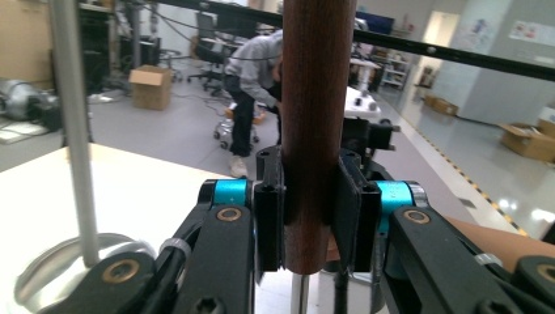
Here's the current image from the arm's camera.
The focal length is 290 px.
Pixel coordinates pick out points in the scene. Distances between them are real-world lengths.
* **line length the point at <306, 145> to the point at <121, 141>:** 238 cm
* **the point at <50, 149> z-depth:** 181 cm
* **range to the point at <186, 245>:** 7 cm
